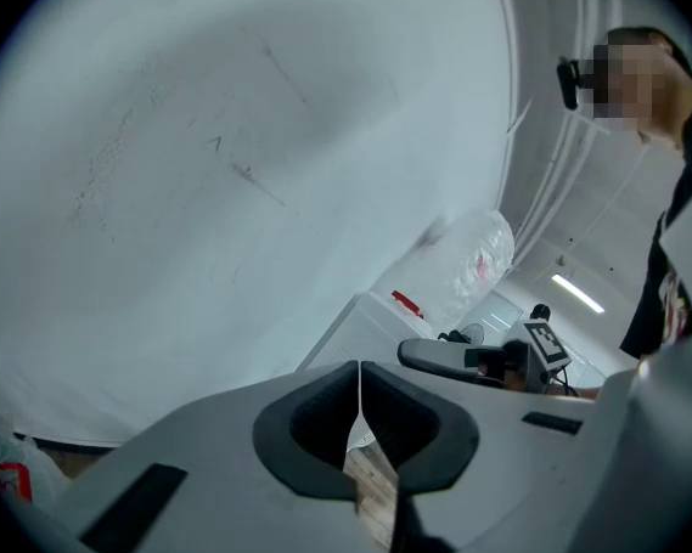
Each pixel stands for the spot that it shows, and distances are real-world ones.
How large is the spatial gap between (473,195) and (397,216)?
2.182ft

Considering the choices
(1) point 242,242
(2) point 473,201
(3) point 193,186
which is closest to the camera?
(3) point 193,186

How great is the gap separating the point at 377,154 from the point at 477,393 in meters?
0.387

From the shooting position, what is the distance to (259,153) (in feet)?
0.660

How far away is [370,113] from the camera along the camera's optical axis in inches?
9.99

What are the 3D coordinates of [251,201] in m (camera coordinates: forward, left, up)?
(0.230, 0.132, 0.104)

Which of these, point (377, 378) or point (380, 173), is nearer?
point (377, 378)

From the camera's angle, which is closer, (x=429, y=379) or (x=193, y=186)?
(x=429, y=379)

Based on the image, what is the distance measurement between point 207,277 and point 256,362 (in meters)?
0.276

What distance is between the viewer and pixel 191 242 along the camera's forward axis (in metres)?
0.202

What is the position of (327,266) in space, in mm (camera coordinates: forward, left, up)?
(404, 40, 22)

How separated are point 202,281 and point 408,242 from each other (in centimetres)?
55.2

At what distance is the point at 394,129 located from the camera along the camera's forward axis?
0.990 feet

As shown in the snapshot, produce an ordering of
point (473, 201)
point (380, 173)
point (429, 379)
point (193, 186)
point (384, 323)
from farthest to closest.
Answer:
point (473, 201) → point (384, 323) → point (380, 173) → point (193, 186) → point (429, 379)

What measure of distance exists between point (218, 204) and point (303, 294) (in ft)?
0.816

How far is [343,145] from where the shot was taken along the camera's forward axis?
0.871ft

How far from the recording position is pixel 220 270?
0.823 feet

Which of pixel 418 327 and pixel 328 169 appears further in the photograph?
pixel 418 327

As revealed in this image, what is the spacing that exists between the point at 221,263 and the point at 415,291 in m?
0.491

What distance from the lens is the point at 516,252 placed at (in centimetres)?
206.5

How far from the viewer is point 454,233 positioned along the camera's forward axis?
561mm

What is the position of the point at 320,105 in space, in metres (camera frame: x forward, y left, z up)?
(0.203, 0.039, 0.244)

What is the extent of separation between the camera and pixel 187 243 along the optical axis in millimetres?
200
